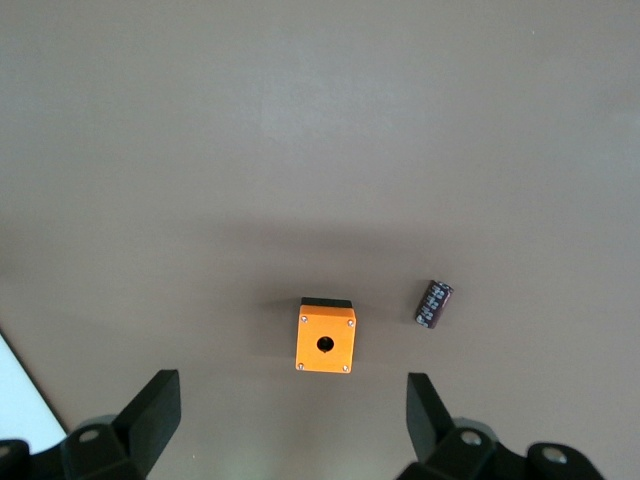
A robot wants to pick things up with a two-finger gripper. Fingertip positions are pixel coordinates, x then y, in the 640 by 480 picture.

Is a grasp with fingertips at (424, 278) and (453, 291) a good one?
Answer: Yes

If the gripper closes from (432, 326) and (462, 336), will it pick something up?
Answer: No

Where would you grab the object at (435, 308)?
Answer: [[406, 293], [456, 304]]

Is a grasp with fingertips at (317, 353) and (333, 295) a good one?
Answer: No

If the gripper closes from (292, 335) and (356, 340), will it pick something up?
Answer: Yes

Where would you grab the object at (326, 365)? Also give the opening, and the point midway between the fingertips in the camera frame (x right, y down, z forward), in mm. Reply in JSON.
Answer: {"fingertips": [[291, 331], [358, 336]], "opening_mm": 90, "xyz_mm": [3, 124, 519]}

